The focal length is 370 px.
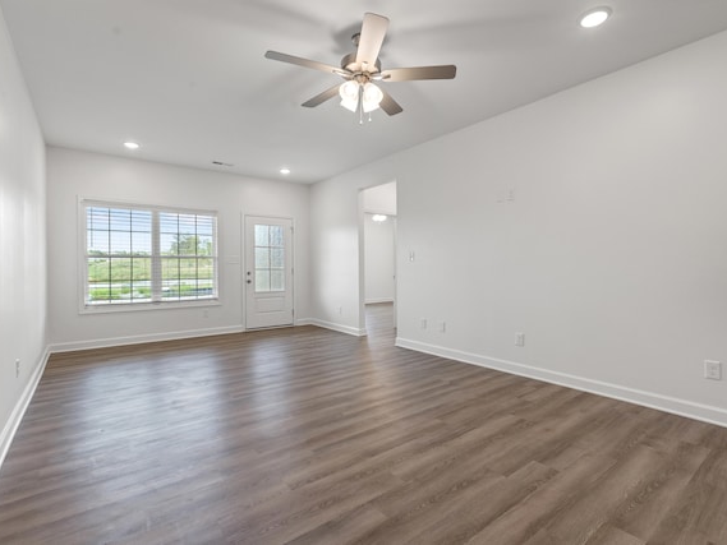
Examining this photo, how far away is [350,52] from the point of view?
2868mm

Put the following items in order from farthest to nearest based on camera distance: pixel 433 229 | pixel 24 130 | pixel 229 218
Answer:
1. pixel 229 218
2. pixel 433 229
3. pixel 24 130

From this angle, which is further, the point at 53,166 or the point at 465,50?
the point at 53,166

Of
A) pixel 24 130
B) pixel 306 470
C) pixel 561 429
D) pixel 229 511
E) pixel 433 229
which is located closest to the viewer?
pixel 229 511

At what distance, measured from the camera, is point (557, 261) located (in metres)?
3.52

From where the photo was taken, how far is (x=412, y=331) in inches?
202

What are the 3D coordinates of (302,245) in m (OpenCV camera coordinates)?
(-1.21, -0.53, 7.39)

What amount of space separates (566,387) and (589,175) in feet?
6.41

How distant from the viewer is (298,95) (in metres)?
3.54

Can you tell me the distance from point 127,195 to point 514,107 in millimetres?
5432

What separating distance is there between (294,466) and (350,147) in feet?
13.4

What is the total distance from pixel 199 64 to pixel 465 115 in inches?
103

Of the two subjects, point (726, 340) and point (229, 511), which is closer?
point (229, 511)

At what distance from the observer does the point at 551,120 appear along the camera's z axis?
3539mm

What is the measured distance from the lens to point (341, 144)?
4973mm

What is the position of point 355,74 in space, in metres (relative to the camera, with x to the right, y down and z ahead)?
(-0.05, -1.41, 2.63)

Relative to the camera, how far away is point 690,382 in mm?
2738

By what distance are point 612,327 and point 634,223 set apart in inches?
35.0

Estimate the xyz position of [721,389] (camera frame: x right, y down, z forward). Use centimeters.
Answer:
(257, 84, 260)

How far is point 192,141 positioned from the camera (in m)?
4.83

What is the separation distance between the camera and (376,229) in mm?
11150

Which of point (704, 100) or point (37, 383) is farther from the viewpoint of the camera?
point (37, 383)

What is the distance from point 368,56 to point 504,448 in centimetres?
268
